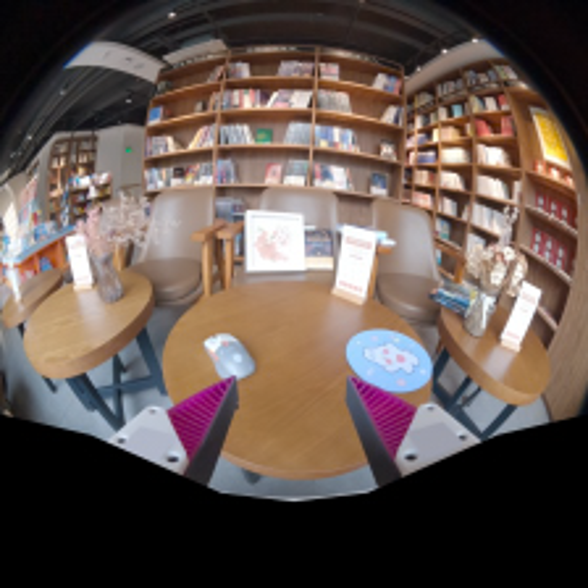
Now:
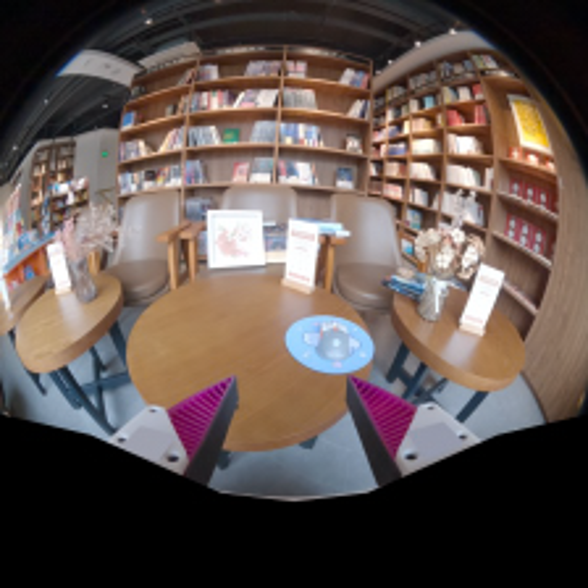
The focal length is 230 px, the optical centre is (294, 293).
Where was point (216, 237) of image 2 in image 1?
[255, 239]
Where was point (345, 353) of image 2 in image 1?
[406, 370]
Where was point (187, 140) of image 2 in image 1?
[219, 138]
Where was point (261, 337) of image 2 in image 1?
[319, 352]
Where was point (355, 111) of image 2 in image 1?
[389, 117]
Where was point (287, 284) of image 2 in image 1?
[337, 294]
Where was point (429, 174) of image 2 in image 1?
[458, 184]
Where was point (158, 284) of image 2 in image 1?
[191, 286]
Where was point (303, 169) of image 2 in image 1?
[337, 173]
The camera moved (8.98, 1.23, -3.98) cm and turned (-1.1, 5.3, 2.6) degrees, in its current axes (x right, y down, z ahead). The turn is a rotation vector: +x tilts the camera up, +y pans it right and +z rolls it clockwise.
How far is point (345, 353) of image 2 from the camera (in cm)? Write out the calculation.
Match in image 1: (406, 370)
Lens distortion: too large to triangulate
Estimated depth ≈ 45.7 cm
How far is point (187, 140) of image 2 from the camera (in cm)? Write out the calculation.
Match in image 1: (219, 138)
Lens distortion: too large to triangulate
Estimated depth ≈ 157.9 cm
